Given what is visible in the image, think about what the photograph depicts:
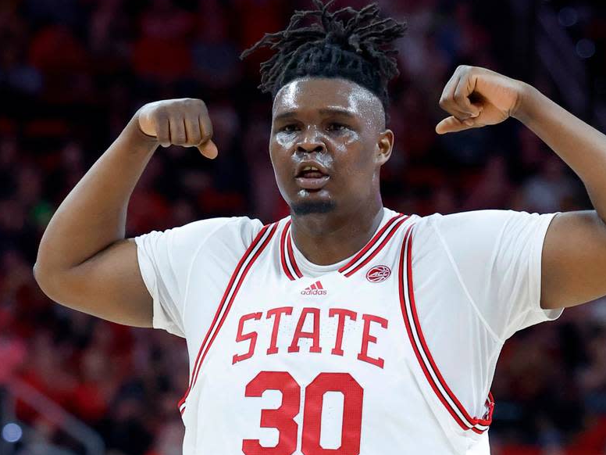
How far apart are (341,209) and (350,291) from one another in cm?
22

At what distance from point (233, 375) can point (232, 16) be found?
17584mm

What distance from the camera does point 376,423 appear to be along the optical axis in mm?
5347

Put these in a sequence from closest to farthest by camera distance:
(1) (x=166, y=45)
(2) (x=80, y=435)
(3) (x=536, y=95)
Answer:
(3) (x=536, y=95) → (2) (x=80, y=435) → (1) (x=166, y=45)

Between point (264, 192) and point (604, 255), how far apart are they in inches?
561

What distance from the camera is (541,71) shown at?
23690 mm

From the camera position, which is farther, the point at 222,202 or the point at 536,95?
the point at 222,202

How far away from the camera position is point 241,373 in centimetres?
558

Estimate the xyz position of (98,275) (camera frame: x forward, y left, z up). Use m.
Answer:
(6.23, 0.52, -0.12)

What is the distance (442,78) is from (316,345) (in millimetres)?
16854

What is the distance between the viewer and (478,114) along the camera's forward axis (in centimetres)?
565

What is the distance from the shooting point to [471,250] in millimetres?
5683

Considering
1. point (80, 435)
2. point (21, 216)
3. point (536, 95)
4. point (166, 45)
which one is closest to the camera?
point (536, 95)

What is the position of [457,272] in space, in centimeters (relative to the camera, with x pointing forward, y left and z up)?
(566, -36, -10)

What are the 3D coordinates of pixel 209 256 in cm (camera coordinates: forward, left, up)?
(613, 23, -7)

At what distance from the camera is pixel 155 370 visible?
16599mm

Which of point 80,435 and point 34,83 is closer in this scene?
point 80,435

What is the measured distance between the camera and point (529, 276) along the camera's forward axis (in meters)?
5.54

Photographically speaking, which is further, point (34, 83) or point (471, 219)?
point (34, 83)

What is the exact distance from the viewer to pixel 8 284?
17.6 m

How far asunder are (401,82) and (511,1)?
264 cm

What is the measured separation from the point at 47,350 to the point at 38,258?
404 inches

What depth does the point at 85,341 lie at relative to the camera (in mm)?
17247
